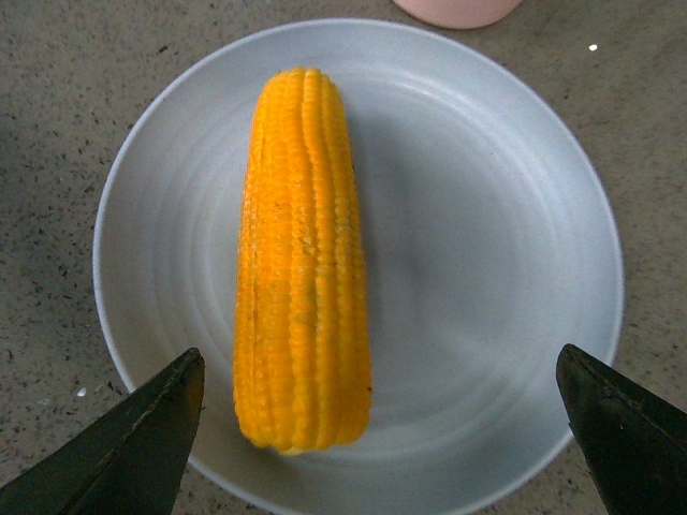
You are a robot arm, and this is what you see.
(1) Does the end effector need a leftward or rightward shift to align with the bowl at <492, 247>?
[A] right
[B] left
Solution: [A]
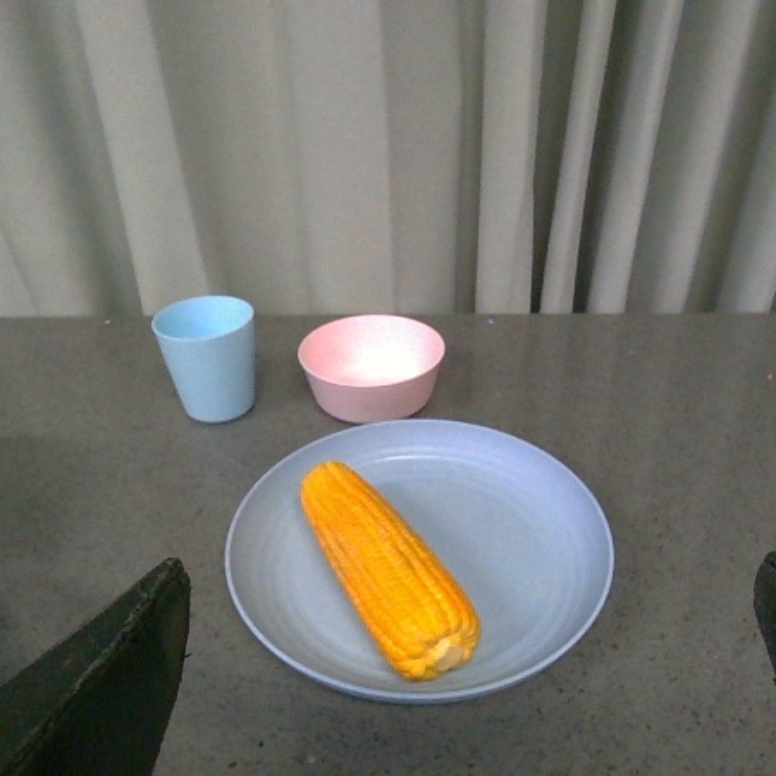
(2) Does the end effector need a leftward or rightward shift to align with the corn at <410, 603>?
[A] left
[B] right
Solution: [A]
